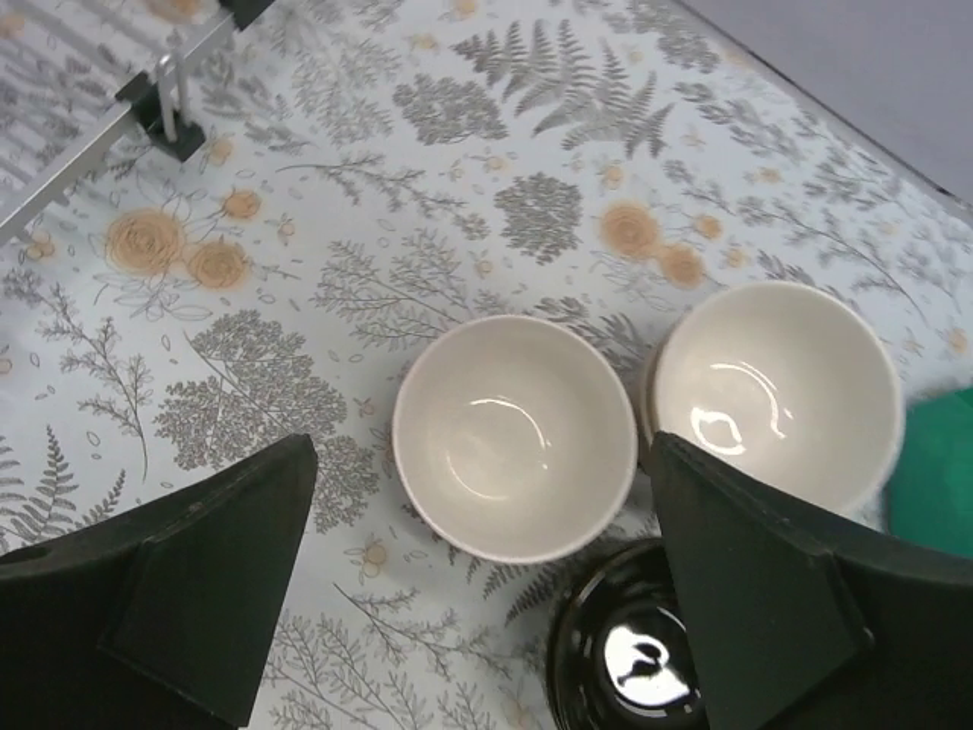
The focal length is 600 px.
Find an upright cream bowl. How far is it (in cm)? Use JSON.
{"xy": [514, 435], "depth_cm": 33.9}
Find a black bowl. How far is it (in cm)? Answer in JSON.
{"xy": [640, 647], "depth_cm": 29.1}
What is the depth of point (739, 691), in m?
0.096
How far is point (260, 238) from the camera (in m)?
0.339
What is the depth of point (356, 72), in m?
0.376
